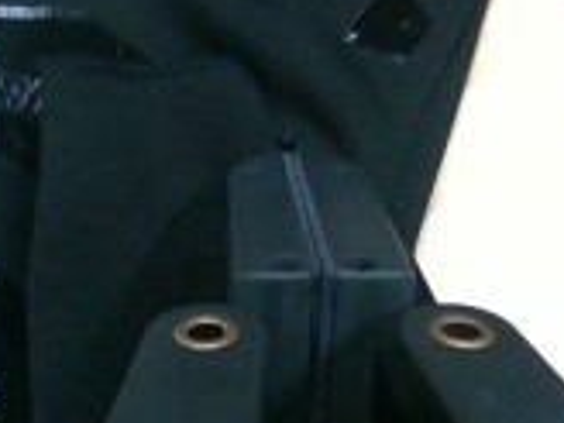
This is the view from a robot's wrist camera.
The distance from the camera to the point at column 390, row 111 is 121 millimetres.
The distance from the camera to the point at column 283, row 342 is 83 millimetres.
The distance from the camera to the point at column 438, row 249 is 123 millimetres.
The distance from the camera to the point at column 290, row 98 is 120 millimetres.
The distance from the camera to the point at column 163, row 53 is 117 millimetres.
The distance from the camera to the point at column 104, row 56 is 114 millimetres.
